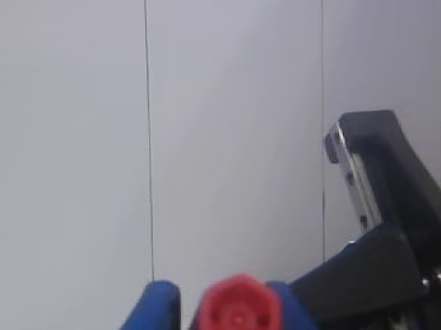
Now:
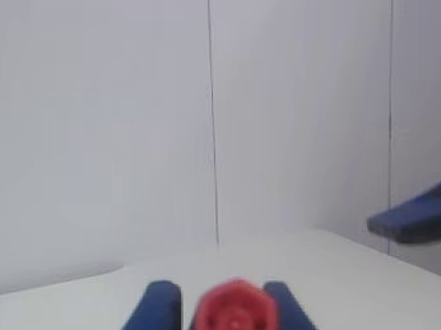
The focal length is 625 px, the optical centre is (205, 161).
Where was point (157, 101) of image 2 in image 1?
[94, 175]
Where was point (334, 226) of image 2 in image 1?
hidden
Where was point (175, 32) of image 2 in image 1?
[113, 108]
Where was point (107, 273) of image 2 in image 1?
out of view
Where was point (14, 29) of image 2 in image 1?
out of view
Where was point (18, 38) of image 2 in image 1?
out of view
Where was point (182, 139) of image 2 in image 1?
[119, 213]
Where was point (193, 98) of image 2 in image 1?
[130, 173]
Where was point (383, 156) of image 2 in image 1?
[316, 229]
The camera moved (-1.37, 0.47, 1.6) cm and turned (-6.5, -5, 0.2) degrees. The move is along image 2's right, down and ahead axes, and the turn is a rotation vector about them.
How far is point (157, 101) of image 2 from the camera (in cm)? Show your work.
Same point in image 1: (94, 175)
Lens distortion: small
Corrected for the turn = (94, 175) rotated by (6.5, 5, -0.2) degrees = (149, 104)
Disparity in x = 149 − 157 = -8 px, too small to triangulate
Depth ≈ 104.3 cm
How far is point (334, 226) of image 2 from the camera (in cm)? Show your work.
Same point in image 1: hidden, so can't triangulate
Depth ≈ 126.3 cm
